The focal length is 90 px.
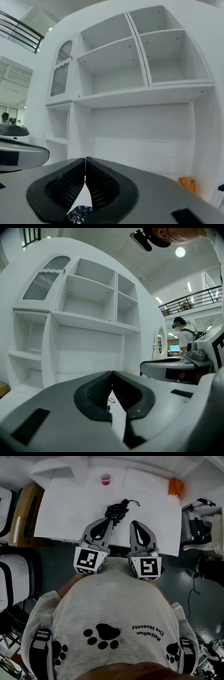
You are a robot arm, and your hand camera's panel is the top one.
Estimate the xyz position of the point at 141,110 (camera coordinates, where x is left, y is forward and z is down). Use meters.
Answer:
(-0.198, 0.635, -0.012)

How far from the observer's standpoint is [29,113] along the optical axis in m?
1.186

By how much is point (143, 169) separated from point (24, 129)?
1.405 m

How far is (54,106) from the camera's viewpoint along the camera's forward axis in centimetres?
55.6

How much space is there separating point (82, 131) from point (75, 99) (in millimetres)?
227

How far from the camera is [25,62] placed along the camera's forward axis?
1.356m

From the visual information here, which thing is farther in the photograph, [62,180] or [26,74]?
[26,74]

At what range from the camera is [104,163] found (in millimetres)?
93

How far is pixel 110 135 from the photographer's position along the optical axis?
2.200ft

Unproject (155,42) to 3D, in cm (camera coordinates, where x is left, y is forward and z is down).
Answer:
(-28.5, 47.1, -41.0)

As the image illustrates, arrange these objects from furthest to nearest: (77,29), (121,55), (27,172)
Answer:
1. (77,29)
2. (121,55)
3. (27,172)

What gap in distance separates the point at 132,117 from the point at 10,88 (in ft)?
11.903

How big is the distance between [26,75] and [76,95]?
256.8cm

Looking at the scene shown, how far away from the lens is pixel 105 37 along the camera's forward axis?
2.358ft

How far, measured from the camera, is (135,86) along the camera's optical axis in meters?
0.664

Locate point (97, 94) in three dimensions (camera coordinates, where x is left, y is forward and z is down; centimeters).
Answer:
(11.9, 75.7, -15.4)

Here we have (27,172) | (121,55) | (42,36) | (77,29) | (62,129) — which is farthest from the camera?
(42,36)

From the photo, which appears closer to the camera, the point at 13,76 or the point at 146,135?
the point at 146,135

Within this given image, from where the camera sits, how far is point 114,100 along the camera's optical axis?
1.670 feet

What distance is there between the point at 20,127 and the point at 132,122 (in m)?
1.310

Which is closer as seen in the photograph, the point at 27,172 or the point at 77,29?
the point at 27,172

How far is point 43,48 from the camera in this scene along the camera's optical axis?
62.24 inches

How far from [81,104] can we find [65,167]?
1.773 ft
